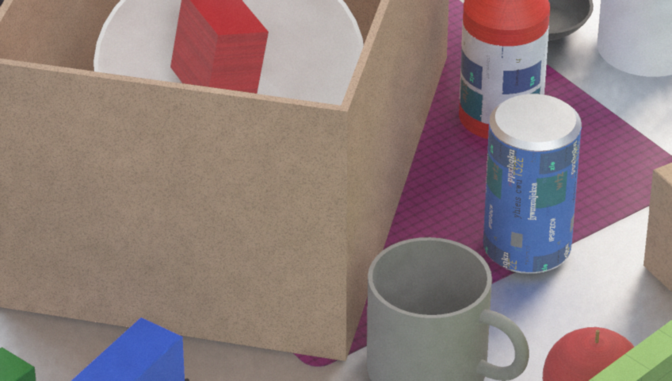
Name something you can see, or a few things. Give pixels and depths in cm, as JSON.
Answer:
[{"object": "block", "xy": [219, 45], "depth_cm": 176.8}]

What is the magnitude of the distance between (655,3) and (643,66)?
0.062 m

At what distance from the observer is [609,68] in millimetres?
2024

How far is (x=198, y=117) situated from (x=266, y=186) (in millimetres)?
69

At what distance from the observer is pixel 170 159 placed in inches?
65.58

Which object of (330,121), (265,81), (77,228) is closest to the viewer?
(330,121)

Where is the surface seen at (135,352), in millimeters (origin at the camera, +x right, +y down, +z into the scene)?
(-137, 110, 1675)

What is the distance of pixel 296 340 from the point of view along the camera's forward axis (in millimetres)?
1743

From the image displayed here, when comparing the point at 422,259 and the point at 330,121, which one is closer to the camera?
the point at 330,121

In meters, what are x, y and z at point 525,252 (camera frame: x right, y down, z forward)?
(0.139, 0.046, 1.801)

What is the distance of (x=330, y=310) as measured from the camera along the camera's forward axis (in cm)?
171.8

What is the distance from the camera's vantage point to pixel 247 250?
1.701 metres

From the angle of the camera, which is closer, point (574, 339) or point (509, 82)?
point (574, 339)

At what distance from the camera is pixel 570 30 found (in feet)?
6.652

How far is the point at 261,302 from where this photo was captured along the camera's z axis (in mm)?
1728

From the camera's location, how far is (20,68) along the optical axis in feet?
5.403

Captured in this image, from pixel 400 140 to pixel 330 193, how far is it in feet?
0.682

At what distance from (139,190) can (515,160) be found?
27.1 centimetres
